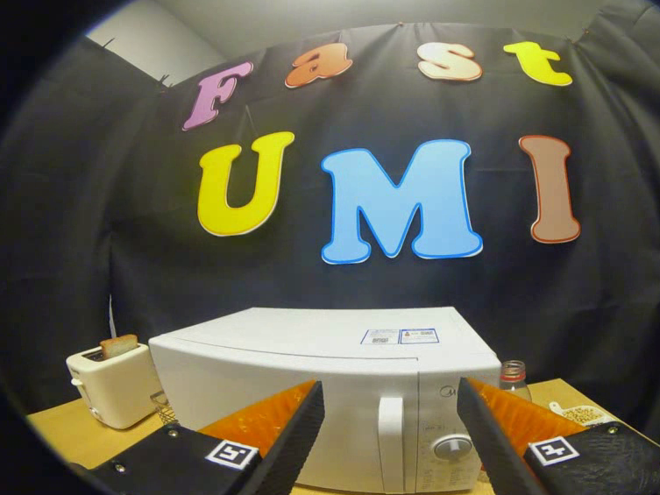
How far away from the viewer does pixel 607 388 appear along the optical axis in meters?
0.36

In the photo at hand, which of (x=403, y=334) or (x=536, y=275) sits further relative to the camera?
(x=536, y=275)

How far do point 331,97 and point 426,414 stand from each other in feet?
2.78

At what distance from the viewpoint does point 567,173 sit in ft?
1.57

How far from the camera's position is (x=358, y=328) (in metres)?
0.35

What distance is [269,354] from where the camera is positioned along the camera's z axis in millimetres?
257

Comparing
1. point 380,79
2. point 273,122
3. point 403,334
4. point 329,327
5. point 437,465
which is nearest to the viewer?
point 437,465

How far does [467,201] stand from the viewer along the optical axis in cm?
55.8

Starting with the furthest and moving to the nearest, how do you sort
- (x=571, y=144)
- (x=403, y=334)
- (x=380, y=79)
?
(x=380, y=79), (x=571, y=144), (x=403, y=334)

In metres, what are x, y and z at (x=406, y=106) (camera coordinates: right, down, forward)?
(0.172, -0.423, 0.640)

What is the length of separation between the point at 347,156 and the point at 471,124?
0.32 metres

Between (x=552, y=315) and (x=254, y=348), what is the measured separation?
0.59 meters

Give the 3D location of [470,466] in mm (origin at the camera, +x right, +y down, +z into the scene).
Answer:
(122, 247, 175)

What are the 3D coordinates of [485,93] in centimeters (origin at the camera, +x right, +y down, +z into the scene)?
(37.2, -48.5, 57.3)

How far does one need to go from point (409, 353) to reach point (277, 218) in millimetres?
552

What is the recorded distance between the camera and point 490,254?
20.95 inches

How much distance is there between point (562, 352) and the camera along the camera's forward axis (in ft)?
1.44

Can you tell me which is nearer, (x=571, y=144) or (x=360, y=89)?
(x=571, y=144)

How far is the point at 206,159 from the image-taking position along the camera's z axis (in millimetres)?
820

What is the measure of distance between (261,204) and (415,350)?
1.975 feet

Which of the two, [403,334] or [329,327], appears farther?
[329,327]

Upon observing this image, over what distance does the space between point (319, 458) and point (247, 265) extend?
0.57 metres

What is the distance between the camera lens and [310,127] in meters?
0.73
